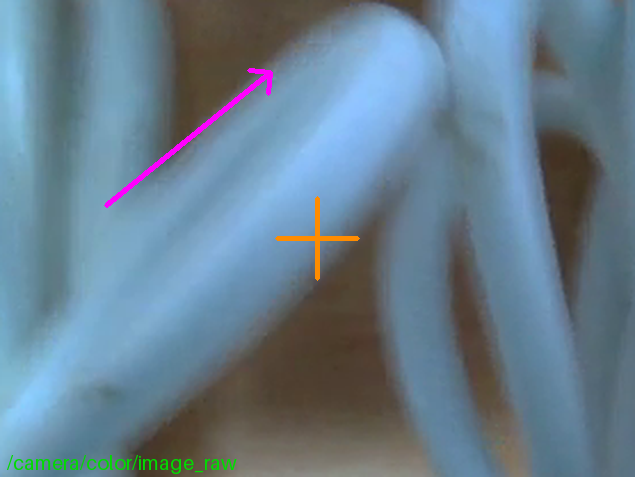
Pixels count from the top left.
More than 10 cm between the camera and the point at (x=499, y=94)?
no

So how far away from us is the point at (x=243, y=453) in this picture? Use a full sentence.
The point at (x=243, y=453) is at a depth of 12.7 cm.

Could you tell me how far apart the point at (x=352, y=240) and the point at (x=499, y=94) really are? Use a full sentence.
The straight-line distance between the point at (x=352, y=240) and the point at (x=499, y=94) is 4.2 cm.

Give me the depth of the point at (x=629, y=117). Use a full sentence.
In camera coordinates, the point at (x=629, y=117) has a depth of 9.3 cm.

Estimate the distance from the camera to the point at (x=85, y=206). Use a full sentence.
The estimated depth of the point at (x=85, y=206) from the camera is 11.0 cm.

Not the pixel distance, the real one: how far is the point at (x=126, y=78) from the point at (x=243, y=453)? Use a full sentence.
In the real scene, the point at (x=126, y=78) and the point at (x=243, y=453) are separated by 5.3 cm, point to point.

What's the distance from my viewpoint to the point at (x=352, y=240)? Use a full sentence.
The distance from the camera to the point at (x=352, y=240) is 12.3 cm.

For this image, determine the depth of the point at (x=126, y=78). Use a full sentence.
The camera's distance to the point at (x=126, y=78) comes out to 11.3 cm.

